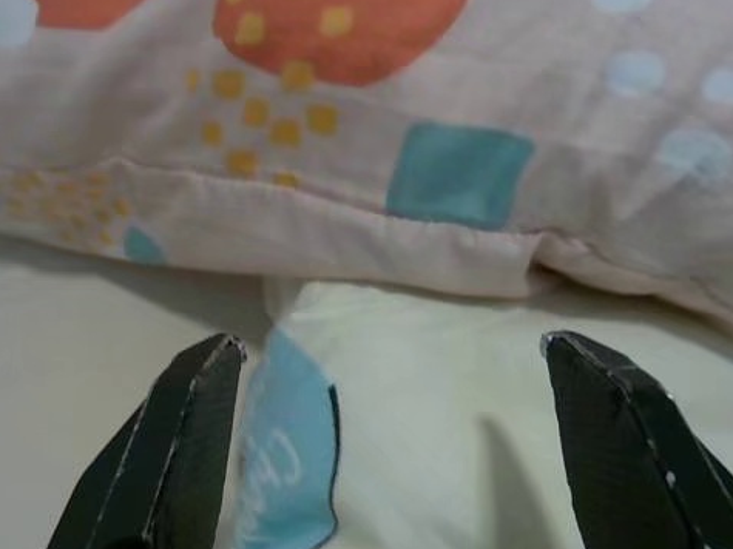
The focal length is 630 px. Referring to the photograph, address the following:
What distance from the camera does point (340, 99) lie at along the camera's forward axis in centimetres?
17.8

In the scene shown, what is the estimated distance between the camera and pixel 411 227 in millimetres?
183

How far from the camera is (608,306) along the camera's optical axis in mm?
190

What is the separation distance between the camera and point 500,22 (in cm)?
16.6

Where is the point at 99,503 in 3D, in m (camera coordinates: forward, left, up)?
(0.069, 0.030, -0.026)

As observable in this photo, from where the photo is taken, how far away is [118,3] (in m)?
0.198

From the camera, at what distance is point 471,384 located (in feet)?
0.543

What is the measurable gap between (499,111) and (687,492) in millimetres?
117

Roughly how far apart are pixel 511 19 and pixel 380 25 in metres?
0.035

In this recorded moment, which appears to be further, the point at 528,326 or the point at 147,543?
the point at 528,326

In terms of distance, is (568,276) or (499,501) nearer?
(499,501)

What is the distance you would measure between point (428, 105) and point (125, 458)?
127mm

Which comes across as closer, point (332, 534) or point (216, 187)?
point (332, 534)

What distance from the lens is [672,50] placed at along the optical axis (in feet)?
0.521

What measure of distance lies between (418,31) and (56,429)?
0.194m

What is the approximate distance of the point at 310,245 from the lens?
197mm

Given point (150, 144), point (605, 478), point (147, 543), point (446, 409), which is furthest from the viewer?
point (150, 144)

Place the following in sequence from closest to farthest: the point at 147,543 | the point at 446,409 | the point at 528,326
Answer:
the point at 147,543 < the point at 446,409 < the point at 528,326

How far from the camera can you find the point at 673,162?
0.160 meters

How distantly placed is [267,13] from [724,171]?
128 mm

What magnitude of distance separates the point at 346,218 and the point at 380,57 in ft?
0.152

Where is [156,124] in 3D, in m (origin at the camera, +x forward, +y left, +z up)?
(0.204, 0.069, 0.049)

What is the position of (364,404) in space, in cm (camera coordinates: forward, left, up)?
(16.1, 0.0, -3.4)
